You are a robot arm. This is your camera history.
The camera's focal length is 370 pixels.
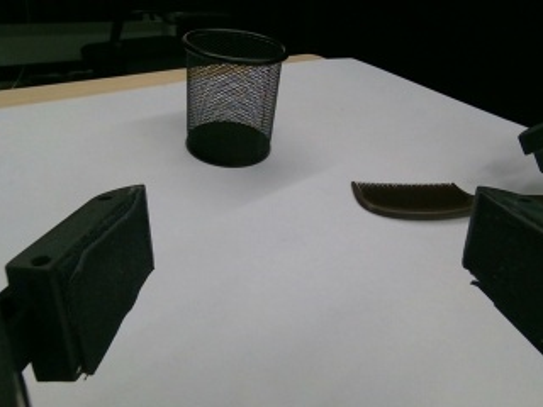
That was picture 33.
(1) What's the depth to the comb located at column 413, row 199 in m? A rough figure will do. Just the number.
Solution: 0.33
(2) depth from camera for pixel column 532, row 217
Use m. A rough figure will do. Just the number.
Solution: 0.08
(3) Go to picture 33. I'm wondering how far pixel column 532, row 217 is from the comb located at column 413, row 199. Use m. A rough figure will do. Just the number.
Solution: 0.26
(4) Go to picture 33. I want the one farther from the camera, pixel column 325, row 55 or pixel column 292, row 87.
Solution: pixel column 325, row 55
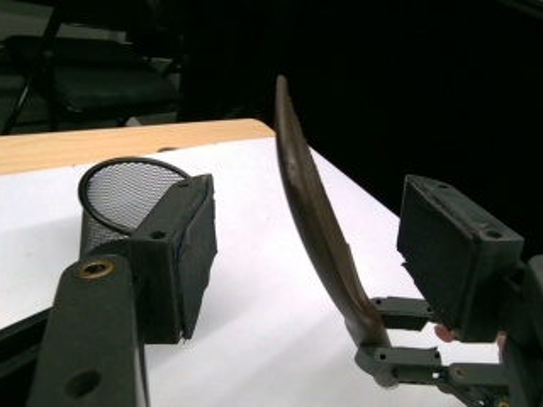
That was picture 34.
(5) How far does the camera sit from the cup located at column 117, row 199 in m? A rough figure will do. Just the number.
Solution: 0.30
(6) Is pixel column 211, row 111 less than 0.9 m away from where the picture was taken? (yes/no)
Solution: No
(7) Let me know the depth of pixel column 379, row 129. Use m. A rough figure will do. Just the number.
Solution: 1.28
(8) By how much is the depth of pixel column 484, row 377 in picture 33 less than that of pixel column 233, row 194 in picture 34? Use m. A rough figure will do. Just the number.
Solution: 0.28
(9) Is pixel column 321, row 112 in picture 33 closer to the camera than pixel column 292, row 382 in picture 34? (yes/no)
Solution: No
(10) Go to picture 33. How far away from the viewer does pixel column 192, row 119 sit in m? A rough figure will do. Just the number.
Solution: 0.33
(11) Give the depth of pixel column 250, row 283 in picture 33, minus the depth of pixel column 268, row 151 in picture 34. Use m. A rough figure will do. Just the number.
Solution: -0.38
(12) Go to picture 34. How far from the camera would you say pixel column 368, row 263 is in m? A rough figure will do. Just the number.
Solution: 0.47
